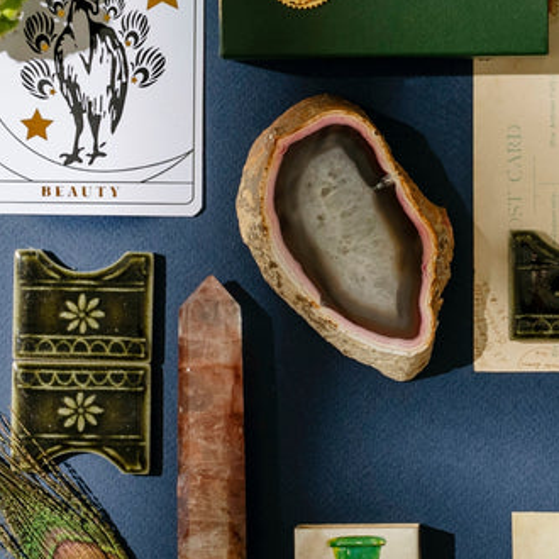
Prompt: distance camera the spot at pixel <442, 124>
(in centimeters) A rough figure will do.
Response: around 51 cm

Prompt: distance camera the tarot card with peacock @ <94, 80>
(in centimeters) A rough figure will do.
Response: around 51 cm

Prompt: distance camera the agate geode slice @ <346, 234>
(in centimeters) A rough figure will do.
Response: around 50 cm

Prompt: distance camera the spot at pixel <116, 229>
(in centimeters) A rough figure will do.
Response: around 51 cm

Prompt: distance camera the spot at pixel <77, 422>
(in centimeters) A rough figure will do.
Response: around 51 cm

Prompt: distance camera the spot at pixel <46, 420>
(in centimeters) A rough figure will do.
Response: around 51 cm

